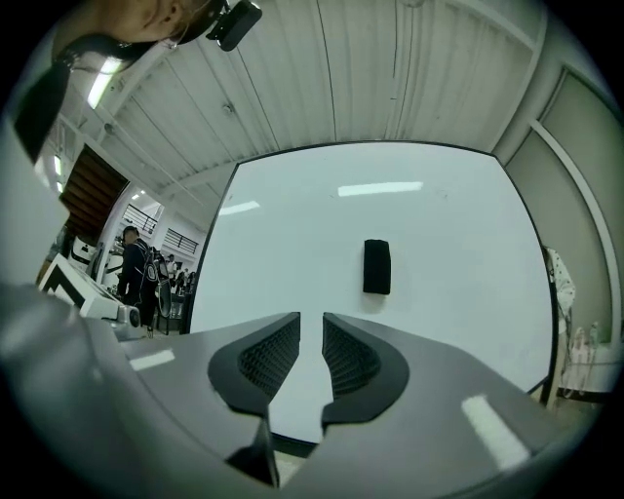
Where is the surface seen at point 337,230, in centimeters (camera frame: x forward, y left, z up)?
(34.3, -5.9, 3.9)

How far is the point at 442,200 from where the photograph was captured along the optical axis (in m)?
0.31

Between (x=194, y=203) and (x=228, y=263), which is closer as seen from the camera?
(x=228, y=263)

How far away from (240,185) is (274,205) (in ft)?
0.67

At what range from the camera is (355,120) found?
126.0 cm

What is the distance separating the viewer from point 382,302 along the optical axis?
26.6 centimetres

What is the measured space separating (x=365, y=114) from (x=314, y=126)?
564mm

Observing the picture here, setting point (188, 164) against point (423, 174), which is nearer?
point (423, 174)

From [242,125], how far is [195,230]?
129.06 inches

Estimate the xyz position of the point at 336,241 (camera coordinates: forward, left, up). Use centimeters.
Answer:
(33.4, -5.5, 1.4)

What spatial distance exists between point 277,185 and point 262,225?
0.15 meters

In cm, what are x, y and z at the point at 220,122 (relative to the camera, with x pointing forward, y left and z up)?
(126.7, 109.5, 149.0)

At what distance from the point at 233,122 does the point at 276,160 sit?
5.243 feet

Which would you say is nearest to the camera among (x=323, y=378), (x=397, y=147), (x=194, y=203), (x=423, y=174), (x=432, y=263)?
(x=323, y=378)

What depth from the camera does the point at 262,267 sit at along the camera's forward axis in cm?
34.8

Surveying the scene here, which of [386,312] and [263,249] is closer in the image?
[386,312]

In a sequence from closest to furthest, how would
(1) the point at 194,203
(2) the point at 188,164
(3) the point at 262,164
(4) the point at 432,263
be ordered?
(4) the point at 432,263, (3) the point at 262,164, (2) the point at 188,164, (1) the point at 194,203

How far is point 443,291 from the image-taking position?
0.24 metres

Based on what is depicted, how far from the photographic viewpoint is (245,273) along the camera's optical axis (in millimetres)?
351

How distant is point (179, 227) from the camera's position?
118.12 inches

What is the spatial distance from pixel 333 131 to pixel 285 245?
172.4cm

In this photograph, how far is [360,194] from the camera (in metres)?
0.37

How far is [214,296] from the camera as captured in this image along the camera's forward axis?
0.34m
